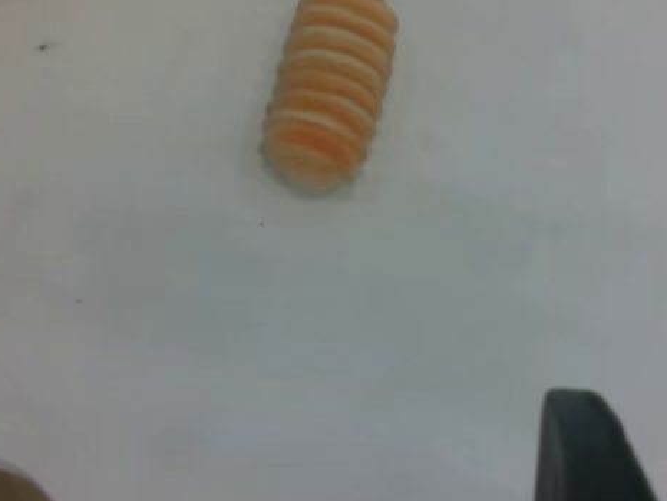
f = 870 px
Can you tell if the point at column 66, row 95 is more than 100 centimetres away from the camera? no
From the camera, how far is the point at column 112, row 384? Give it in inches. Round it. Around 17 inches.
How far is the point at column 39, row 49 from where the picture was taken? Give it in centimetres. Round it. The depth is 52 centimetres.
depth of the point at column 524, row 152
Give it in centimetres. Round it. 52 centimetres.
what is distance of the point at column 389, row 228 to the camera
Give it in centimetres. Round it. Depth: 49 centimetres.
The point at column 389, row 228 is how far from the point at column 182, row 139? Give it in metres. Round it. Around 0.13 metres, point to point.
